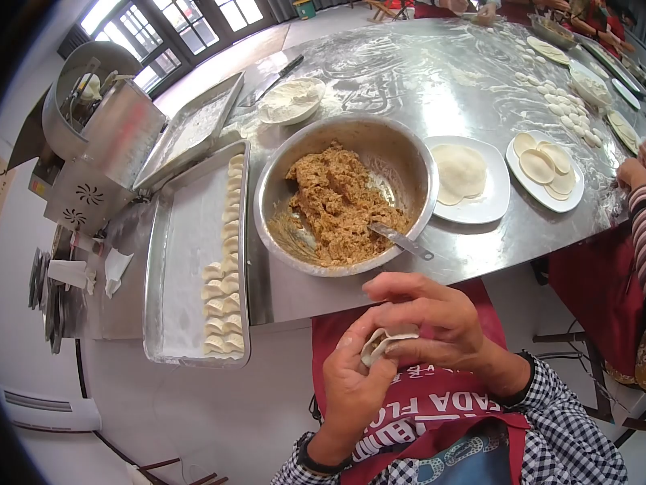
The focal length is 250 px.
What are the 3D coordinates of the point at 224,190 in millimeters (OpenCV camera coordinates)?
(-232, -121, 540)

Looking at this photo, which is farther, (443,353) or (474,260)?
(474,260)

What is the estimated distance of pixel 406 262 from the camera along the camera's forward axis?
375 mm

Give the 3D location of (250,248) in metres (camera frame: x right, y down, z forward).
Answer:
(-0.141, 0.012, 0.468)

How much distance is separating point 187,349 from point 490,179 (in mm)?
686

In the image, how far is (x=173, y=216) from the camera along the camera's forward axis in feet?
1.926

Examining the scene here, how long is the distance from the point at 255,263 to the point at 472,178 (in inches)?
16.57

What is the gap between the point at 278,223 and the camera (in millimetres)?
403

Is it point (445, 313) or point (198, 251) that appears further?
point (198, 251)

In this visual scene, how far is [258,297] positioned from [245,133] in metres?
0.407

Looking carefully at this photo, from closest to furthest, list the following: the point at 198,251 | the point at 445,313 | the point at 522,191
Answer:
the point at 445,313, the point at 522,191, the point at 198,251

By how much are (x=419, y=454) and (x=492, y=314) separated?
319mm

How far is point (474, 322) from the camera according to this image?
16.5 cm

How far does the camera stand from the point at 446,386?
9.54 inches

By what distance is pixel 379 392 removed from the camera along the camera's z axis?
0.171 meters

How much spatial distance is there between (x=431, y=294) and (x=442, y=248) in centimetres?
19.6

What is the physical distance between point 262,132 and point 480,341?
611 mm

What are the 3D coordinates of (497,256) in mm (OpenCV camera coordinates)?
(275, 20, 322)

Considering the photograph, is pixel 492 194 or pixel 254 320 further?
pixel 254 320

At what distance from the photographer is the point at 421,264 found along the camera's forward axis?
0.364 m

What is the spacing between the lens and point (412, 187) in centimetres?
37.7

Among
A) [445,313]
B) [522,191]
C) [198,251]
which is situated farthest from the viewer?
[198,251]

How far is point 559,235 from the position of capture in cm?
28.3
